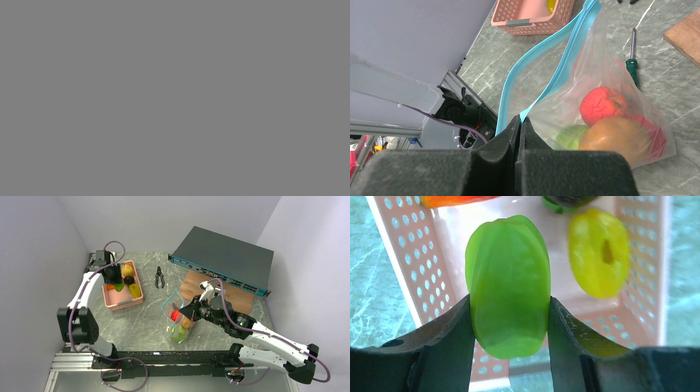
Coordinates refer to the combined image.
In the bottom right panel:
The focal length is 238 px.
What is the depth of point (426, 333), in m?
0.08
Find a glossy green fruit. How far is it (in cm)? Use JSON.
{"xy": [508, 286], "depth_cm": 11.8}
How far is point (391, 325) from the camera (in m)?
0.29
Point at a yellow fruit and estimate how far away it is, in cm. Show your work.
Location: (599, 252)
Edge pixels: (599, 210), (599, 298)
Span in the image = 298 - 210 = 88 px
True span ≈ 8.6 cm
Distance from the camera = focal length × true span / span in the image = 238 × 8.6 / 88 = 23.3 cm
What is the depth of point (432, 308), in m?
0.21
